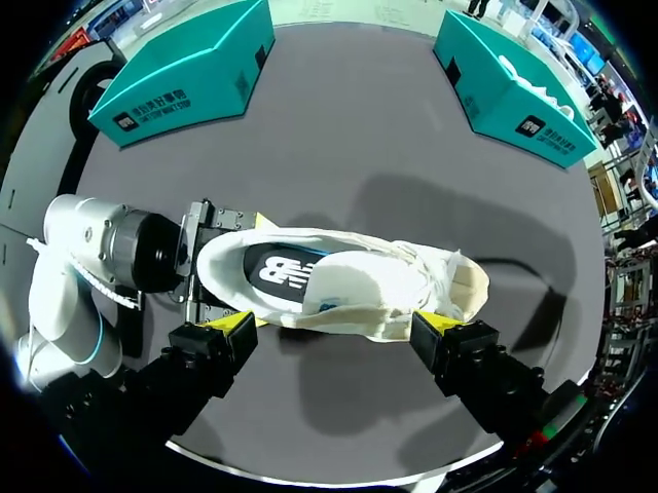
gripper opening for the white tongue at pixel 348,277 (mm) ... 38
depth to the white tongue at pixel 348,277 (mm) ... 149
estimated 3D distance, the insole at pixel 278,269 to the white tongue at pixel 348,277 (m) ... 0.088
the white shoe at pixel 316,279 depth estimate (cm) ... 14.5
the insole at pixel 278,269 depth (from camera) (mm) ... 209
